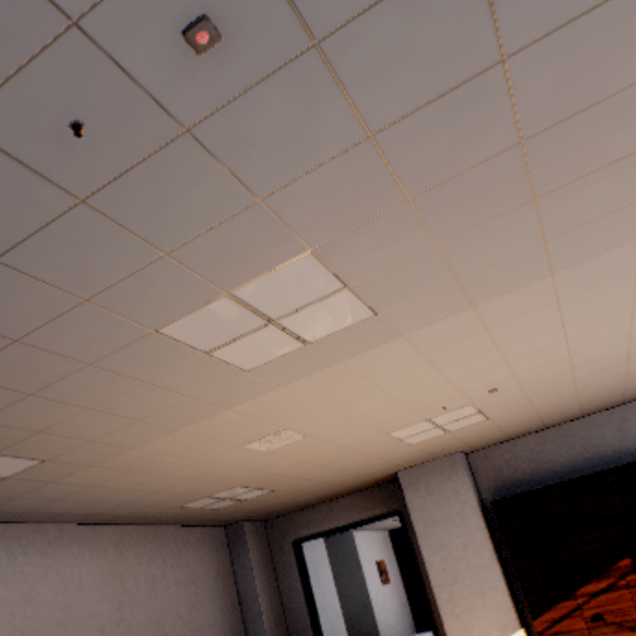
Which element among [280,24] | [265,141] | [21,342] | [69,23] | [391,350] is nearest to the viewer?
[69,23]

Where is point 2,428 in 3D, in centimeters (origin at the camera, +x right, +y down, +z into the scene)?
(-218, 76, 382)

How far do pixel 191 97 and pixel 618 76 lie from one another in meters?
1.63

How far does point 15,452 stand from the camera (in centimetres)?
428

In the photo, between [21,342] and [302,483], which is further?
[302,483]

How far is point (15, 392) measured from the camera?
3.43 m

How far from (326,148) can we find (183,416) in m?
2.81

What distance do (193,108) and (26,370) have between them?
2.00m

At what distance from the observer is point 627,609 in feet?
23.7

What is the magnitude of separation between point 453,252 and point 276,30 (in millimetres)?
1780

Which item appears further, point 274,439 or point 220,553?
point 220,553

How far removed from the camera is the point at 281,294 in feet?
10.7

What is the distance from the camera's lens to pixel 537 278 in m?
3.94

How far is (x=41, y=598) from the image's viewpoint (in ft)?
19.8

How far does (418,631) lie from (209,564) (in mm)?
10310

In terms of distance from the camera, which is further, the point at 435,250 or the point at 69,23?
the point at 435,250

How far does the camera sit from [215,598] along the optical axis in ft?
28.8

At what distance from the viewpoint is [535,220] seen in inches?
129

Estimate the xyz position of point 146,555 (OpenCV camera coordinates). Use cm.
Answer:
(-243, 337, 782)

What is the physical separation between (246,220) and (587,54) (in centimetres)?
138

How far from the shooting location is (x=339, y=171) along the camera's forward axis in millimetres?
2497

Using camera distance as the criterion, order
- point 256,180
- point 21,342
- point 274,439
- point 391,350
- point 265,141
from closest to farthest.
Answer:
point 265,141, point 256,180, point 21,342, point 391,350, point 274,439

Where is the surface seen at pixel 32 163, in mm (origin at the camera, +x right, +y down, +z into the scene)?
(-977, -513, 2011)
